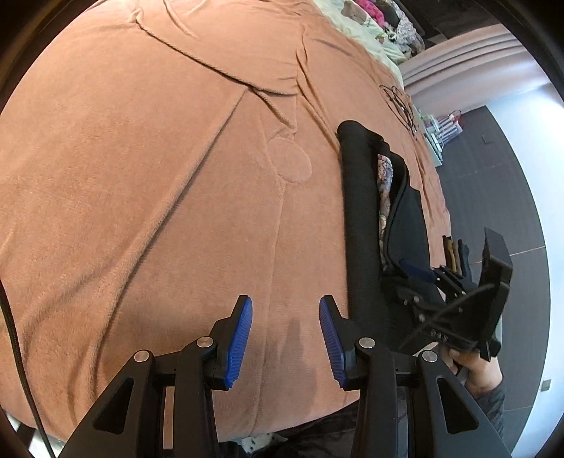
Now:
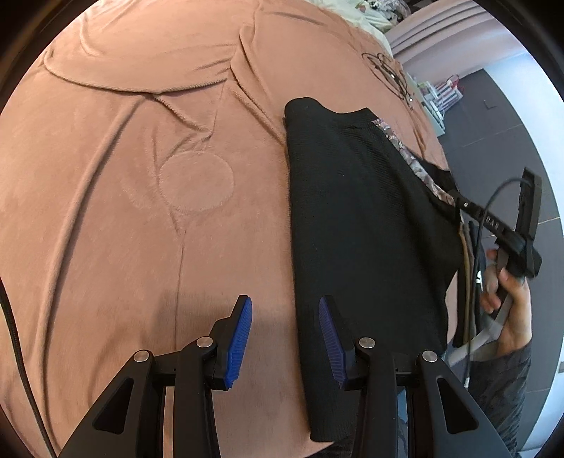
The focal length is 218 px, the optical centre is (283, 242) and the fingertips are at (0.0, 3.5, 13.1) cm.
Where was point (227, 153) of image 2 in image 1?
[306, 147]
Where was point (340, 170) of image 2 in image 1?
[374, 177]
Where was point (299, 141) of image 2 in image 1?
[349, 151]
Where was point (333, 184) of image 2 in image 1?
[369, 186]
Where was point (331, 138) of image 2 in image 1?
[369, 153]
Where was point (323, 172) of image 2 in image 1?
[363, 175]
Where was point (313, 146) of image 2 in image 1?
[357, 157]
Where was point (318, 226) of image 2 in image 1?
[361, 212]
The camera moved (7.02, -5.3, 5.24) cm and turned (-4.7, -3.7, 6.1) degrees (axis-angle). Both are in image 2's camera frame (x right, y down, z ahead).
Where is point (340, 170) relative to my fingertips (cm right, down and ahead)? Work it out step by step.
In image 1: (374, 177)
Lens distortion: too large to triangulate
Depth ≈ 19.9 cm
Right of the camera ≈ 5.5 cm
Down from the camera ≈ -7.0 cm
From the fingertips = (right, down, depth) − fingertips = (5.5, -7.0, 19.9) − (0.0, 3.5, 13.1) = (5.5, -10.5, 6.8) cm
Is that point where the fingertips would close? no
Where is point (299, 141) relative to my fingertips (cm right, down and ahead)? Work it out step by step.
In image 1: (349, 151)
Lens distortion: too large to triangulate
Depth ≈ 18.3 cm
Right of the camera ≈ 1.4 cm
Down from the camera ≈ -9.2 cm
From the fingertips = (right, down, depth) − fingertips = (1.4, -9.2, 18.3) − (0.0, 3.5, 13.1) = (1.4, -12.7, 5.2) cm
Is that point where the fingertips would close? no
